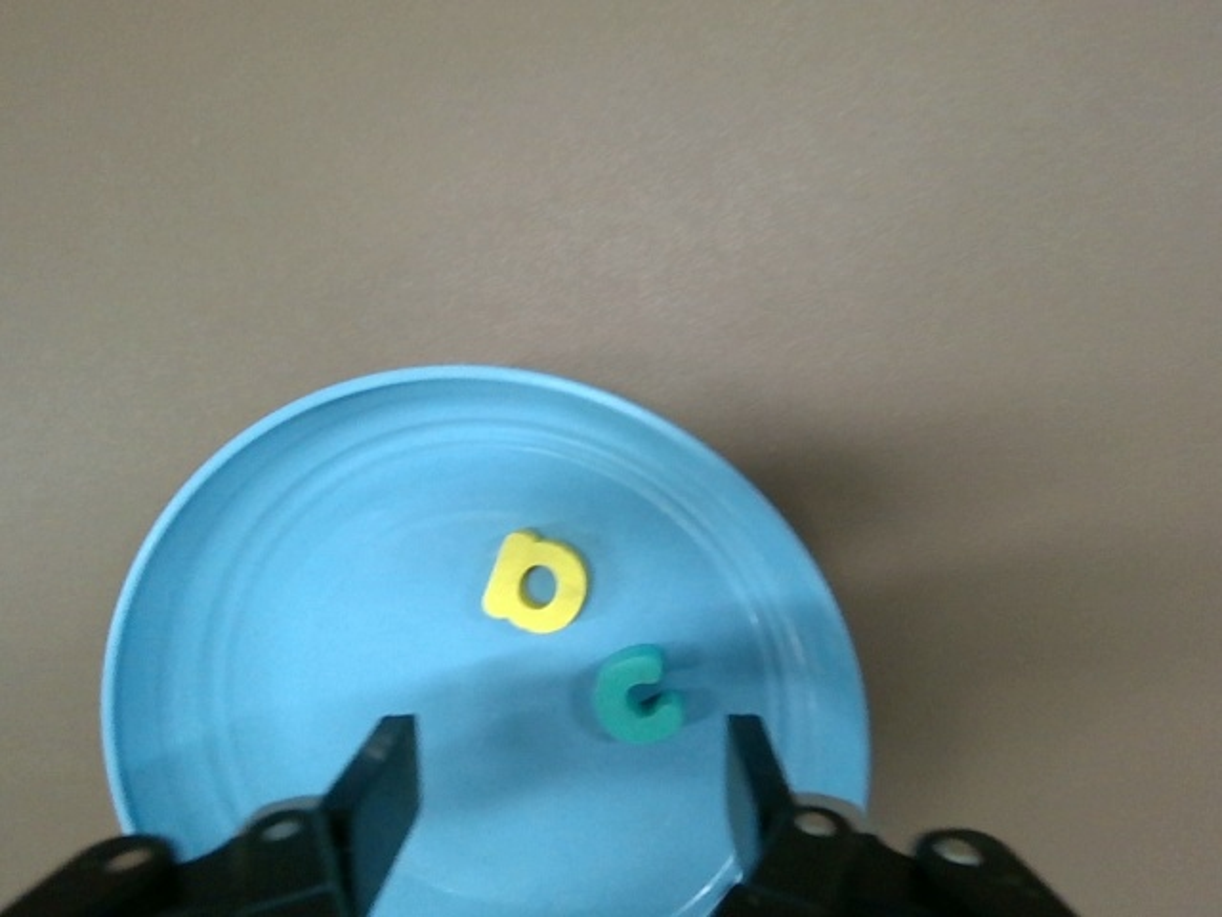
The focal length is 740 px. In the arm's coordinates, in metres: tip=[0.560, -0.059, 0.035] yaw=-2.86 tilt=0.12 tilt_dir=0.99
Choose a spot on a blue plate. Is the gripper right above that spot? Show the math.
Blue plate: pixel (298, 602)
Spot straight below the gripper: (589, 680)
Gap right in the image ≈ -0.081 m
Gap up in the image ≈ 0.020 m
Image right, in the arm's axes = (cos(yaw), sin(yaw)) = (cos(-2.86), sin(-2.86)) = (-0.961, -0.278)
Image up, in the arm's axes = (-sin(yaw), cos(yaw)) = (0.278, -0.961)
Move = gap right × image right + gap up × image up = -0.081 × (-0.961, -0.278) + 0.020 × (0.278, -0.961) = (0.083, 0.003) m
Target = tip + move = (0.560, -0.059) + (0.083, 0.003) = (0.643, -0.056) m
Length of the move = √(0.083² + 0.003²) = 0.083 m
Lined up (within 0.02 m)? 0.083 ≥ 0.02, so no
